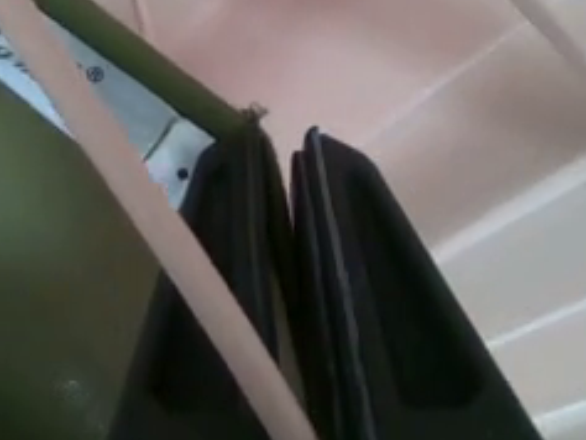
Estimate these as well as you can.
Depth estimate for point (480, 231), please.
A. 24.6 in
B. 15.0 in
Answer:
A
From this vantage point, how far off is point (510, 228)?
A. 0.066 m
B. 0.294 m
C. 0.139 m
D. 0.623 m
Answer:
D
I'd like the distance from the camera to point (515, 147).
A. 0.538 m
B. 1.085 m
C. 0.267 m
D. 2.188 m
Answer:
A
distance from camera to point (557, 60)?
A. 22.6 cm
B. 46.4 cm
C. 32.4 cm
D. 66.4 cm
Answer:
B
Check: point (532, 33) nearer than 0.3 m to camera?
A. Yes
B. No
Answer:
B
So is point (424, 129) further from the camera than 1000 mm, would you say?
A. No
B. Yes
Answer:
A
